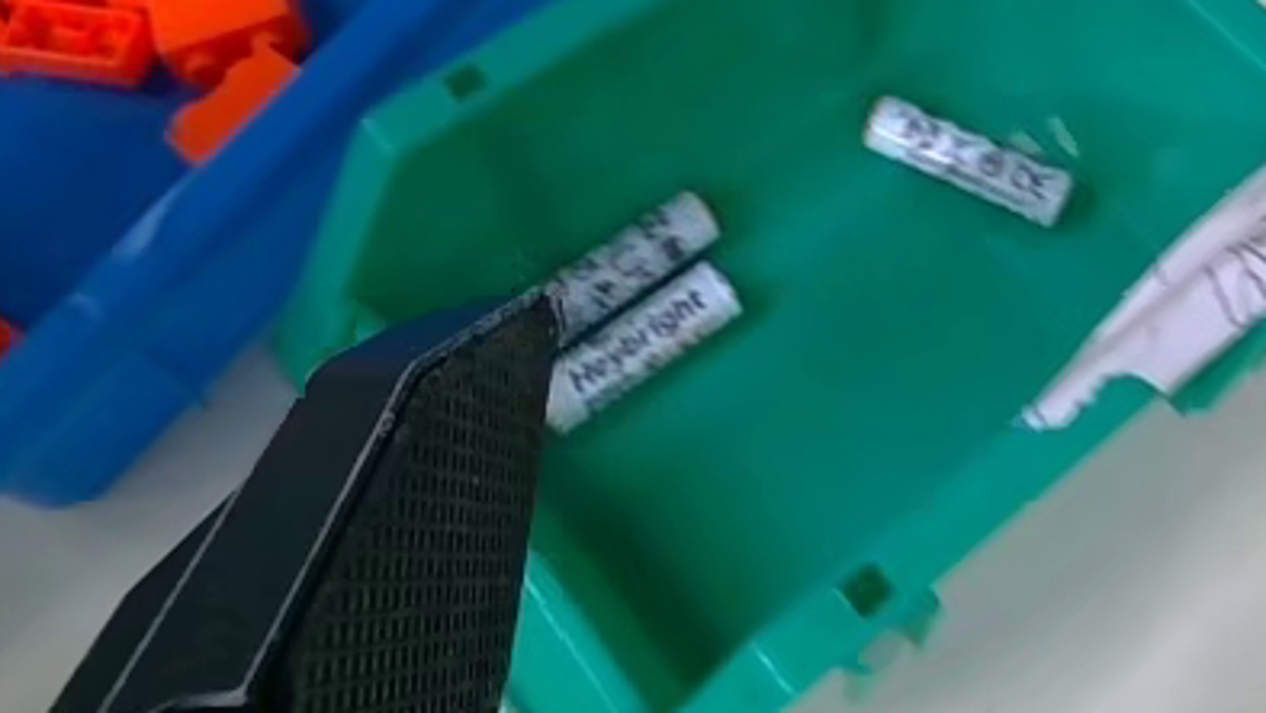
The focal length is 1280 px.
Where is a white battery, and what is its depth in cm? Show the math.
Position in the image: (1029, 187)
Edge pixels: (869, 116), (1066, 204)
Size in the image = √((1066 - 869)² + (204 - 116)²) = 216 px
True size ≈ 4.6 cm
Depth = focal length × true size / size in the image = 1280 × 4.6 / 216 = 27.3 cm
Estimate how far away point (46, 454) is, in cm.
22.4
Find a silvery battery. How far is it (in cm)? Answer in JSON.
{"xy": [679, 229], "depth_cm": 26.5}
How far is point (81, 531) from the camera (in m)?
0.241
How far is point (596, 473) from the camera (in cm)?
25.0
